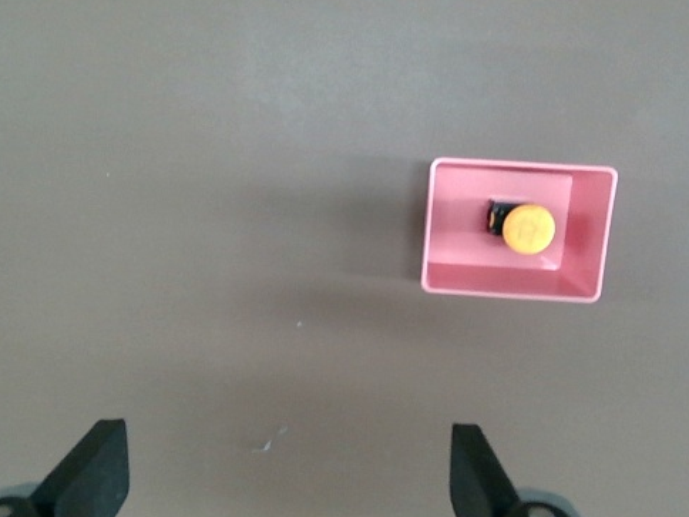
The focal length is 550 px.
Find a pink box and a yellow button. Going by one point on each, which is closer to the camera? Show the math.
Pink box: pixel (464, 259), depth ≈ 51.4 cm
Yellow button: pixel (528, 231), depth ≈ 42.4 cm
Comparison: 42.4 < 51.4
Closer to the camera: yellow button
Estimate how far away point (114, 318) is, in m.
0.544
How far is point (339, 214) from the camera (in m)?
0.514
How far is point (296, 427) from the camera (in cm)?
55.5
